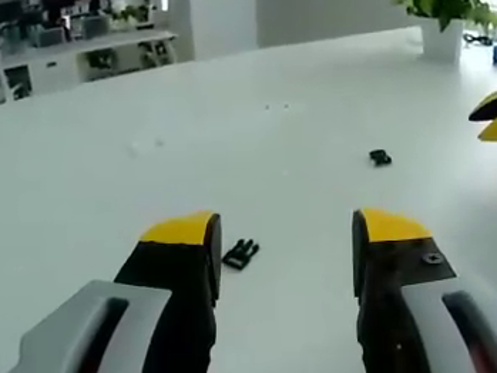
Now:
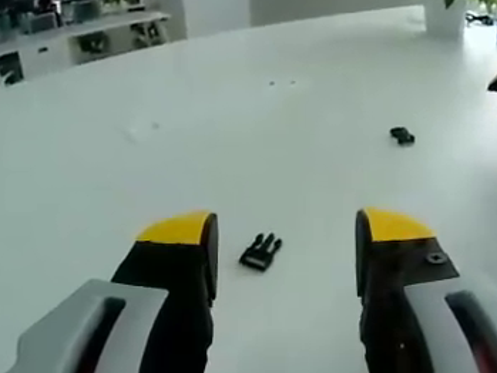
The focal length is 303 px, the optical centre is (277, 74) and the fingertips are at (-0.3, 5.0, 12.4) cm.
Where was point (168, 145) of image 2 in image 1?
[170, 162]
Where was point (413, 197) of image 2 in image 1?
[403, 208]
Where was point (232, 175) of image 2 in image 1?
[228, 188]
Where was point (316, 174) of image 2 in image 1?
[305, 190]
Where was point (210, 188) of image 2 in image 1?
[209, 198]
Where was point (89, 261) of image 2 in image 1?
[89, 267]
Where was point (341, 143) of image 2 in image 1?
[330, 163]
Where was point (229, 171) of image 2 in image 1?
[226, 185]
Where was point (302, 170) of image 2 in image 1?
[292, 186]
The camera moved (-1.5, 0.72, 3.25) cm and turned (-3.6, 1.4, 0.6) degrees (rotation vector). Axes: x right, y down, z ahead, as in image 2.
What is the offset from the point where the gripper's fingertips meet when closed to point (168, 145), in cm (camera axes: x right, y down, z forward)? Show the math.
In image 1: (170, 162)
Lens distortion: too large to triangulate
Estimated depth: about 32.4 cm
Right of the camera: about -12.5 cm
Down from the camera: about 8.2 cm
Offset = (right, down, depth) - fingertips = (-12.5, 8.2, 32.4) - (-0.3, 5.0, 12.4) = (-12.2, 3.2, 20.0) cm
Between the fingers? no
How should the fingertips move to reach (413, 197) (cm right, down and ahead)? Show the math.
In image 1: (403, 208)
Lens distortion: too large to triangulate
Estimated depth: about 22.0 cm
Right of the camera: about 11.4 cm
Down from the camera: about 10.2 cm
Offset = (right, down, depth) - fingertips = (11.4, 10.2, 22.0) - (-0.3, 5.0, 12.4) = (11.7, 5.2, 9.6) cm
Between the fingers? no
